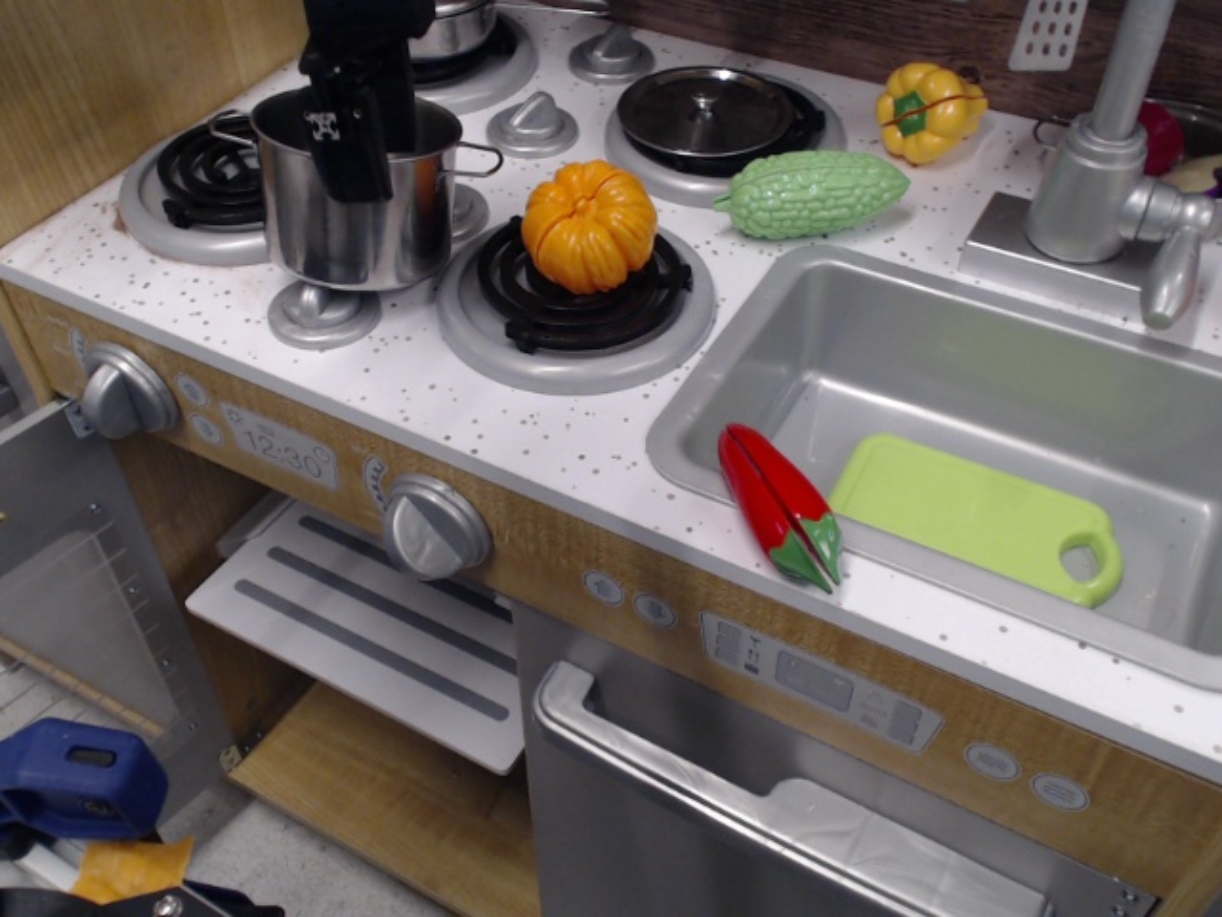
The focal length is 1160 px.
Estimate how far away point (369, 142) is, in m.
0.46
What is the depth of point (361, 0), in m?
0.45
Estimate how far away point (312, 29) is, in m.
0.46
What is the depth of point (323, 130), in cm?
45.0
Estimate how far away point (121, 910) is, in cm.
27.0
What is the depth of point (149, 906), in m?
0.27
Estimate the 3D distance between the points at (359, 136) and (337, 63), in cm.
3.1
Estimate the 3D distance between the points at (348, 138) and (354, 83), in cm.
2.5
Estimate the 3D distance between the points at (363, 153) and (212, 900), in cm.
30.6
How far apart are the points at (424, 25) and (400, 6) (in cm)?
1.3
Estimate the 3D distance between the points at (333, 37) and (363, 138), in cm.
4.1
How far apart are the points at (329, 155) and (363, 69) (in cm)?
4.0
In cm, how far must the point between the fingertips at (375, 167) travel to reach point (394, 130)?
2.8
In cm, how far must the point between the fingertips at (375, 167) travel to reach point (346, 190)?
3.3
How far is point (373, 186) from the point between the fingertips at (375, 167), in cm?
3.3
